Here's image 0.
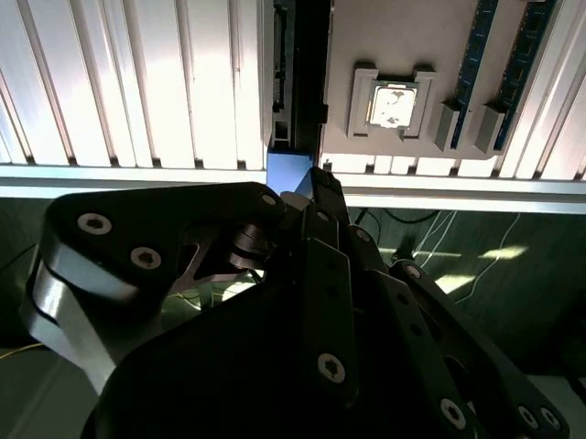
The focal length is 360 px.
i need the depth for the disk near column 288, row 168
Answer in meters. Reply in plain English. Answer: Its depth is about 0.166 m.
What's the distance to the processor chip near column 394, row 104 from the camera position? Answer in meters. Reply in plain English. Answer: It's 0.288 m away.
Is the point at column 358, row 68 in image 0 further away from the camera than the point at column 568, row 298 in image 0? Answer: No.
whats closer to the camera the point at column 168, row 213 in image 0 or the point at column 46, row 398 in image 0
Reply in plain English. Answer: Going with the point at column 168, row 213 in image 0.
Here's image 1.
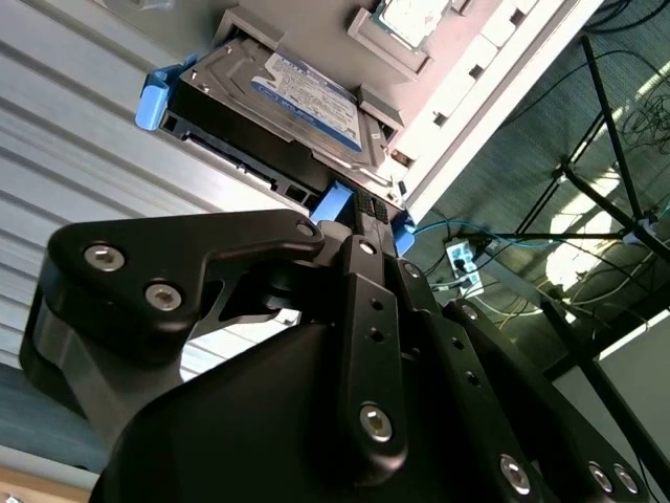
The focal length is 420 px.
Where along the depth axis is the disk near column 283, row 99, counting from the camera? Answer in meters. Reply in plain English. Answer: 0.188 m, roughly.
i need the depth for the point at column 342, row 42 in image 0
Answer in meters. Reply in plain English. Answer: Estimated at 0.275 m.
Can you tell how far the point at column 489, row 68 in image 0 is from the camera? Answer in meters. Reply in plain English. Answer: That's 0.284 m.
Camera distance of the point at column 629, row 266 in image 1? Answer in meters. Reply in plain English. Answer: Maybe 1.393 m.
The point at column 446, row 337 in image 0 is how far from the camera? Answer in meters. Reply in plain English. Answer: Somewhere near 0.102 m.
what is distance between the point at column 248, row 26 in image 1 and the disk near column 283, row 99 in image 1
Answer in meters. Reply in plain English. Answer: Around 0.079 m.
